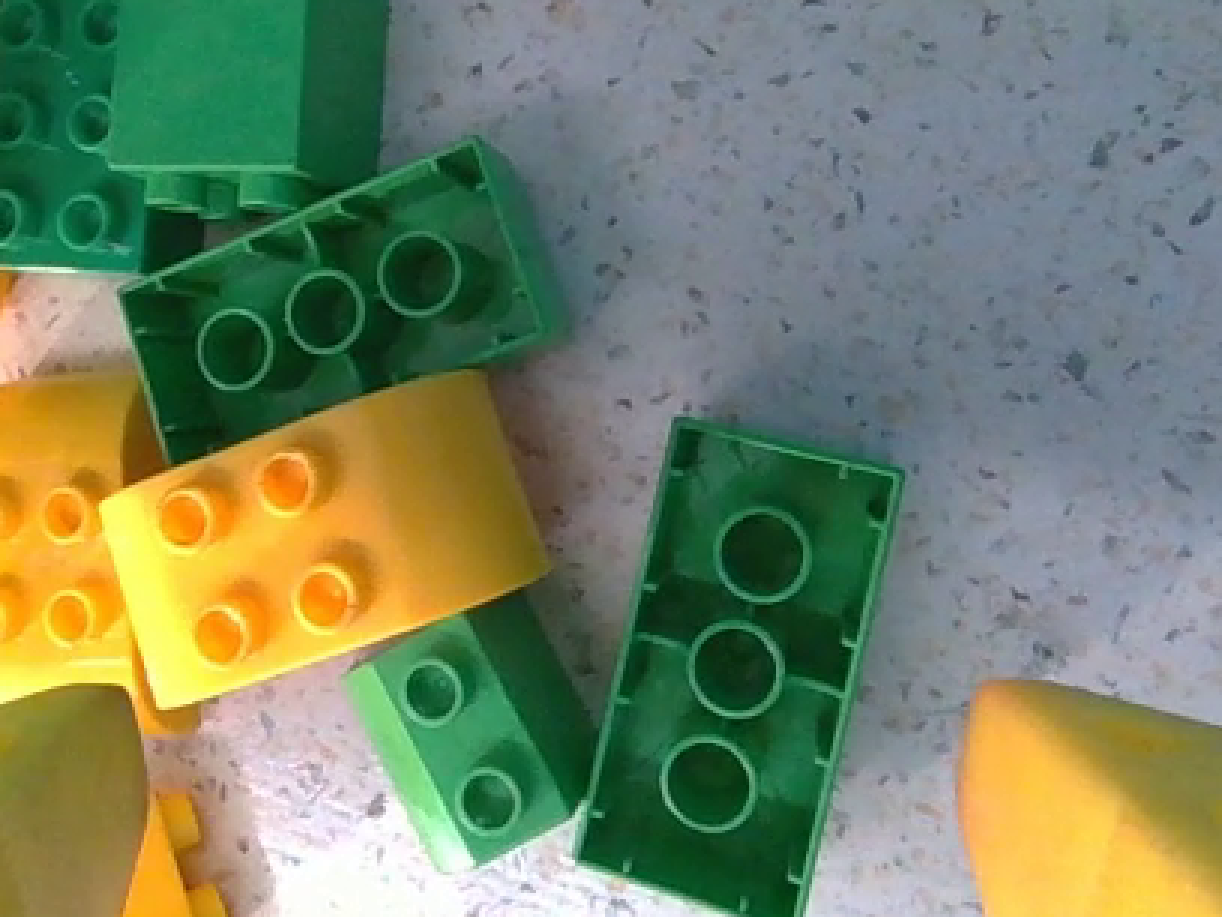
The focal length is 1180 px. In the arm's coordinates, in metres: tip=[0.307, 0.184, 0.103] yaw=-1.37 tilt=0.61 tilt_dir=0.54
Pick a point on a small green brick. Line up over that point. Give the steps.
Small green brick: at (477, 723)
Spot straight below the gripper: (669, 612)
Error right in the image ≈ -0.025 m
Error up in the image ≈ -0.014 m
Image right, in the arm's axes = (cos(yaw), sin(yaw)) = (cos(-1.37), sin(-1.37)) = (0.199, -0.980)
Image up, in the arm's axes = (-sin(yaw), cos(yaw)) = (0.980, 0.199)
Move = error right · image right + error up · image up = -0.025 · (0.199, -0.980) + (-0.014) · (0.980, 0.199) = (-0.019, 0.022) m
Target = tip + move = (0.307, 0.184) + (-0.019, 0.022) = (0.288, 0.206) m
Distance to move = √((-0.019)² + 0.022²) = 0.029 m
Lined up before moving (within 0.02 m)? 0.029 ≥ 0.02, so no
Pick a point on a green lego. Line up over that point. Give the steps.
Green lego: at (723, 732)
Spot straight below the gripper: (669, 612)
Error right in the image ≈ 0.007 m
Error up in the image ≈ -0.016 m
Image right, in the arm's axes = (cos(yaw), sin(yaw)) = (cos(-1.37), sin(-1.37)) = (0.199, -0.980)
Image up, in the arm's axes = (-sin(yaw), cos(yaw)) = (0.980, 0.199)
Move = error right · image right + error up · image up = 0.007 · (0.199, -0.980) + (-0.016) · (0.980, 0.199) = (-0.014, -0.010) m
Target = tip + move = (0.307, 0.184) + (-0.014, -0.010) = (0.293, 0.174) m
Distance to move = √((-0.014)² + (-0.010)²) = 0.017 m
Lined up before moving (within 0.02 m)? 0.017 < 0.02, so yes
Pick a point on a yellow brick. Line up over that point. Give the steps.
Yellow brick: at (336, 534)
Spot straight below the gripper: (669, 612)
Error right in the image ≈ -0.042 m
Error up in the image ≈ 0.012 m
Image right, in the arm's axes = (cos(yaw), sin(yaw)) = (cos(-1.37), sin(-1.37)) = (0.199, -0.980)
Image up, in the arm's axes = (-sin(yaw), cos(yaw)) = (0.980, 0.199)
Move = error right · image right + error up · image up = -0.042 · (0.199, -0.980) + 0.012 · (0.980, 0.199) = (0.003, 0.044) m
Target = tip + move = (0.307, 0.184) + (0.003, 0.044) = (0.310, 0.228) m
Distance to move = √(0.003² + 0.044²) = 0.044 m
Lined up before moving (within 0.02 m)? 0.044 ≥ 0.02, so no
